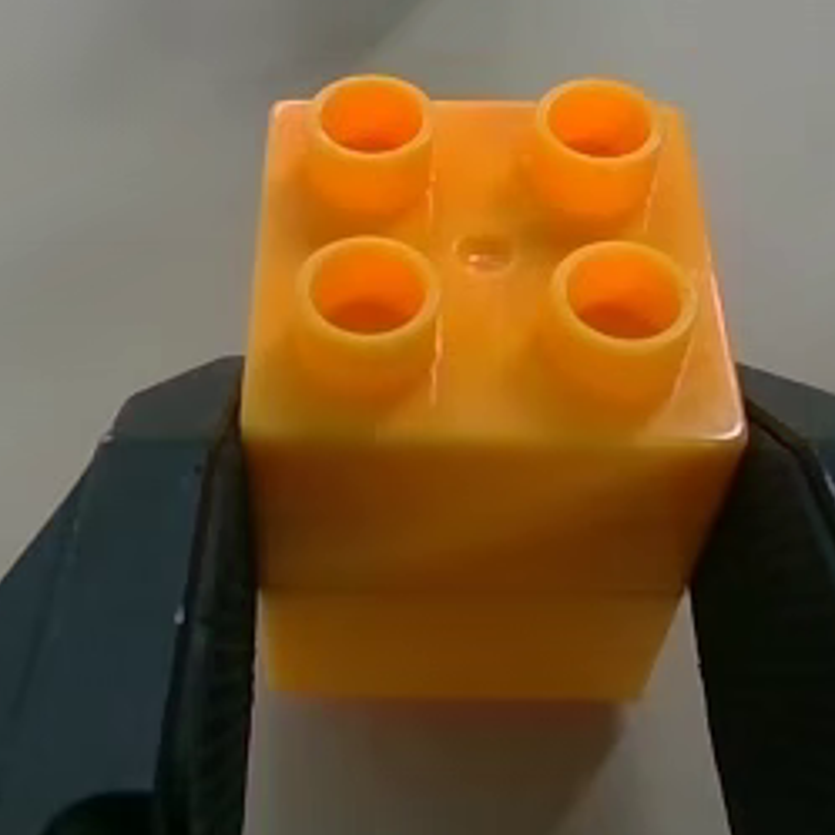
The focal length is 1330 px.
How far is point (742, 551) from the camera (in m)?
0.085
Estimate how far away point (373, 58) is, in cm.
14.4
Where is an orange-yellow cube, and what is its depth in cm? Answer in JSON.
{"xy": [491, 397], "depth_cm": 8.1}
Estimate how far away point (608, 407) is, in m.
0.080
